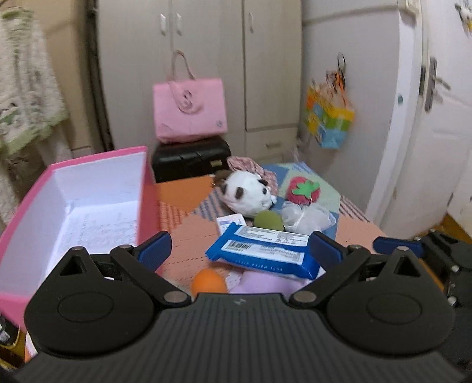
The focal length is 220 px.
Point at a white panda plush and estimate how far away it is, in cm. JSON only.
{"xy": [246, 193], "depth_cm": 32.4}
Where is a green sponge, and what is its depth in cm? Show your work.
Location: (264, 220)
Opposite edges: (254, 217), (282, 222)
Apparent size = sqrt((282 - 254)**2 + (222 - 217)**2) = 28 px
Real size ~ 4.1 cm
Distance from the camera = focal length * real size / apparent size = 220 * 4.1 / 28 = 32.2 cm
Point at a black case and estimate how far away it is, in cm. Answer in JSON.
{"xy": [174, 161], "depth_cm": 90.5}
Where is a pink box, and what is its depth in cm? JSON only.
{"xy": [97, 202], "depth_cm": 37.0}
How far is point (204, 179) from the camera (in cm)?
47.5
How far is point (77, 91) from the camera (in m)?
0.855
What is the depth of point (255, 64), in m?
1.020
